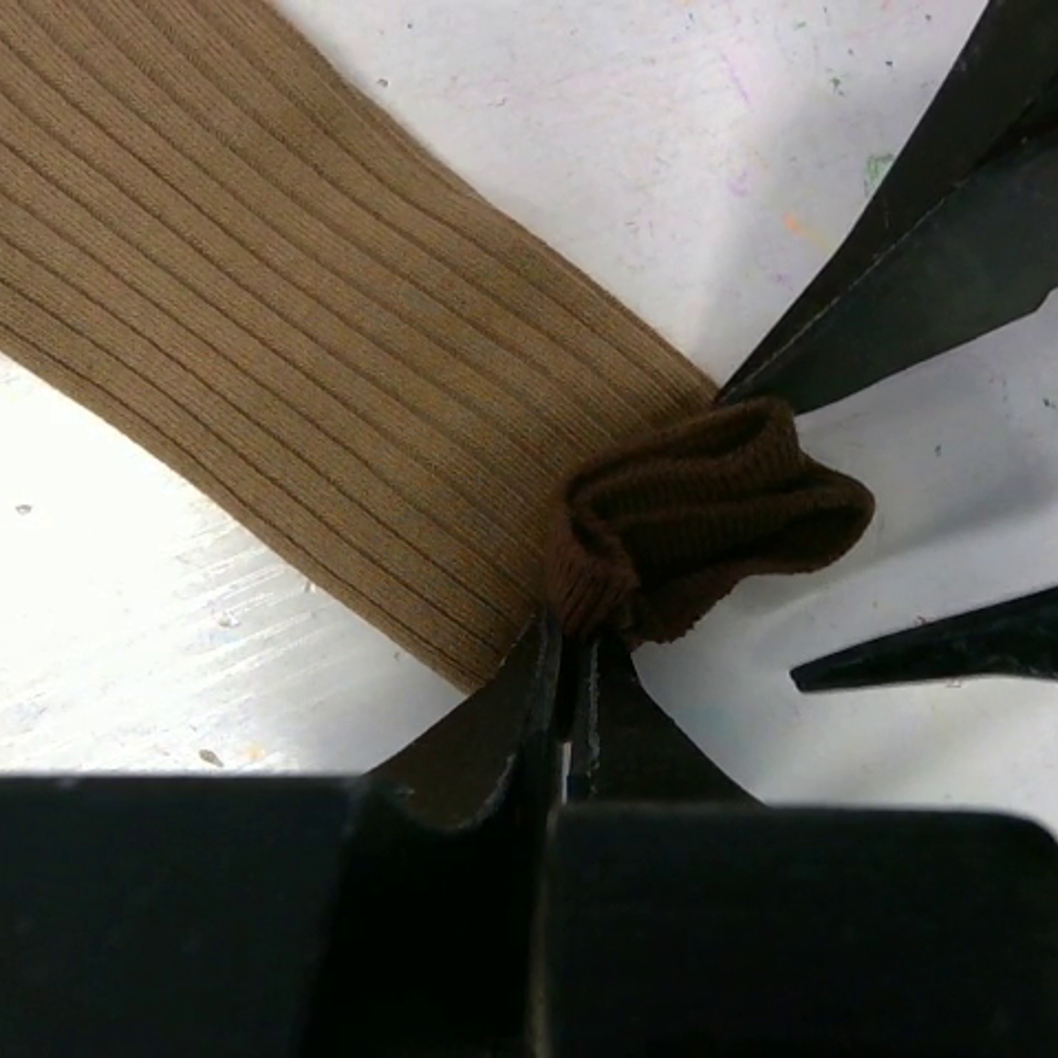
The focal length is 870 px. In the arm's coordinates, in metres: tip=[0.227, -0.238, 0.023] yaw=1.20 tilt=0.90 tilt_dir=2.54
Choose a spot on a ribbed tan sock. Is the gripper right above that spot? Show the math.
Ribbed tan sock: at (164, 208)
Spot straight below the gripper: (561, 627)
Gap right in the image ≈ -0.068 m
Gap up in the image ≈ 0.071 m
Image right, in the arm's axes = (cos(yaw), sin(yaw)) = (cos(1.20), sin(1.20)) = (0.362, 0.932)
Image up, in the arm's axes = (-sin(yaw), cos(yaw)) = (-0.932, 0.362)
Move = gap right * image right + gap up * image up = -0.068 * (0.362, 0.932) + 0.071 * (-0.932, 0.362) = (-0.091, -0.038) m
Goal = tip + move = (0.227, -0.238) + (-0.091, -0.038) = (0.136, -0.276) m
Length of the move = sqrt((-0.091)^2 + (-0.038)^2) = 0.099 m
Lined up (within 0.02 m)? 0.099 >= 0.02, so no
